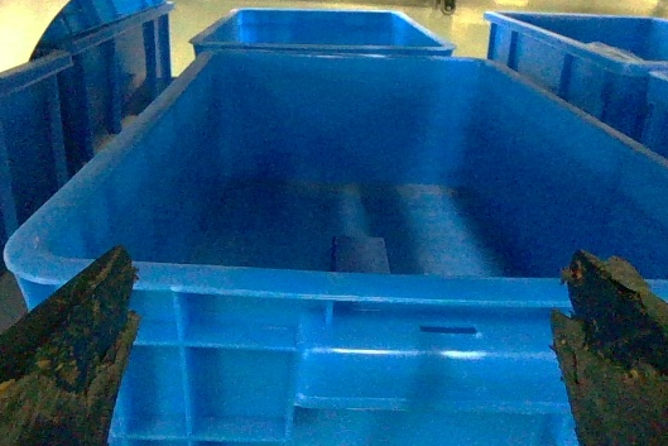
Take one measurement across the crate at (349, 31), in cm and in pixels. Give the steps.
Physical size ≈ 32.3 cm
Opposite edges: (205, 31), (431, 32)
Size in the image = √((431 - 205)² + (32 - 31)²) = 226 px
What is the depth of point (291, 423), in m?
0.195
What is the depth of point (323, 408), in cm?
18.6
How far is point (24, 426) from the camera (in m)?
0.066
